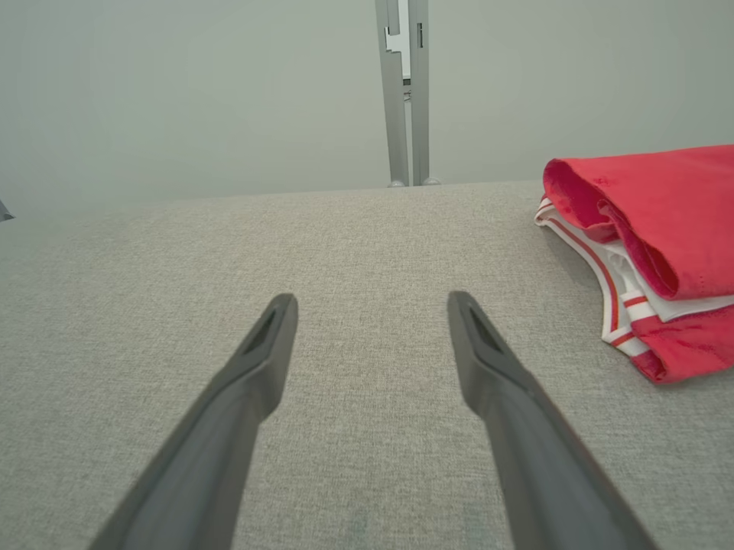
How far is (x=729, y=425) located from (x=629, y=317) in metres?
0.065

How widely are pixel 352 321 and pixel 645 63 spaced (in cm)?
68.4

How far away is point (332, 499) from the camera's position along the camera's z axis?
0.170m

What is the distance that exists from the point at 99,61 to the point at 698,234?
2.977 ft

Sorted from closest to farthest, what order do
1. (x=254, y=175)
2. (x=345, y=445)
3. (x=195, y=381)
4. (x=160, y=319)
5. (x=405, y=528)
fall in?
(x=405, y=528), (x=345, y=445), (x=195, y=381), (x=160, y=319), (x=254, y=175)

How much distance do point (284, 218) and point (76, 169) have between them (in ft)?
2.406

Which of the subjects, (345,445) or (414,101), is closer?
(345,445)

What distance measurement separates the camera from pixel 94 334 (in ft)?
0.882

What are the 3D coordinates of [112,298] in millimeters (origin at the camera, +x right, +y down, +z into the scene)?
(-210, 19, 301)

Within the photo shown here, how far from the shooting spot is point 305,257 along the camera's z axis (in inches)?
12.53

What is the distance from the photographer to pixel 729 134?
2.106 feet

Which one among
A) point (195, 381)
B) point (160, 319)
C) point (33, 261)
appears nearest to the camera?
point (195, 381)

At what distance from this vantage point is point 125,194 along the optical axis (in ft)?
2.764

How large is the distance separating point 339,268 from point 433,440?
0.153 meters

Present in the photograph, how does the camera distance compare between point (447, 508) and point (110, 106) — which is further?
point (110, 106)

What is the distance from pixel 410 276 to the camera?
283 millimetres

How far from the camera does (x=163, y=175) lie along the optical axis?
0.805 m

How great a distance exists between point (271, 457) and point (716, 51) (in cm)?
83.8

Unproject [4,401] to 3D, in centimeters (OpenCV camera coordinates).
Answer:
(-23.7, 8.3, 23.0)

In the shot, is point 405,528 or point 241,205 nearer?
point 405,528

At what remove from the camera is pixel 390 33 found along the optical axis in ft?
2.002

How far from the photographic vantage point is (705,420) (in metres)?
0.181

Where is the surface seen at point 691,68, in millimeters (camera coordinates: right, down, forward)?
(522, -333, 590)
